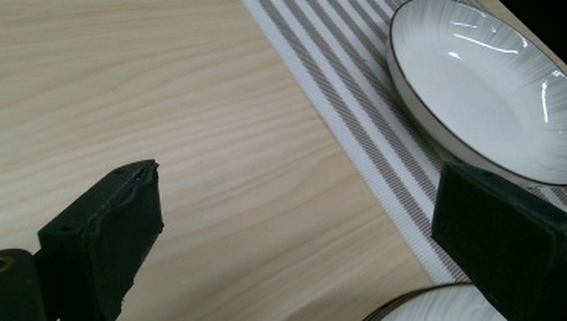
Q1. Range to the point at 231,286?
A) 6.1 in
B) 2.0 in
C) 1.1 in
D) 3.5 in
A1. A

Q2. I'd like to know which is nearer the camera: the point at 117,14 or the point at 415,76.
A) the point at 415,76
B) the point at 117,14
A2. B

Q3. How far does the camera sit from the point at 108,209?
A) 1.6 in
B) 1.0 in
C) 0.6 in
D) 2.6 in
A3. D

